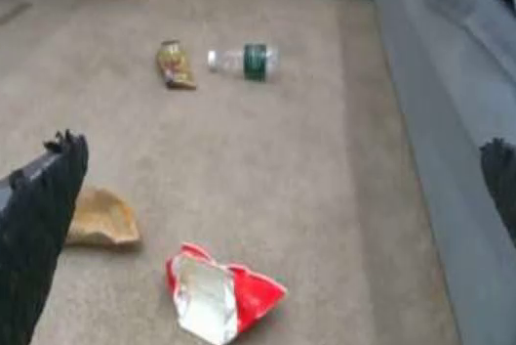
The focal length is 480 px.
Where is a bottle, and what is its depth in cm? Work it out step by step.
Position in the image: (258, 61)
Edges: (208, 62), (278, 62)
Span in pixels = 278 − 208 = 70 px
Real span ≈ 17.2 cm
Distance from the camera = focal length × real span ÷ span in pixels = 480 × 17.2 ÷ 70 = 117.9 cm
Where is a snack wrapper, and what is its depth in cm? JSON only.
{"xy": [218, 297], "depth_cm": 57.6}
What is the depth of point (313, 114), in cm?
105.2
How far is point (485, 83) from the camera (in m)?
0.563
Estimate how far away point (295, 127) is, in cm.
99.9
